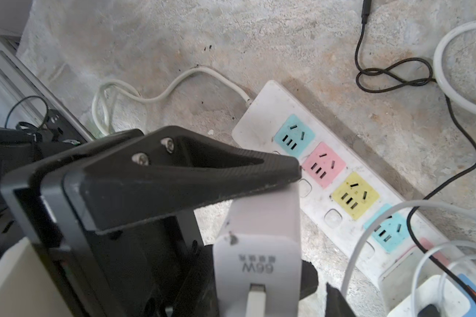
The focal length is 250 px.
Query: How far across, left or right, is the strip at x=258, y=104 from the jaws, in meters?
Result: left: 0.013 m
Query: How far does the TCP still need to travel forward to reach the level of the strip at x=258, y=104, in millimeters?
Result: 212 mm
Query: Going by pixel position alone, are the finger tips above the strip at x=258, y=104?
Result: no
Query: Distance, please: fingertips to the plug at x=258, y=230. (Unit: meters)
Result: 0.034 m
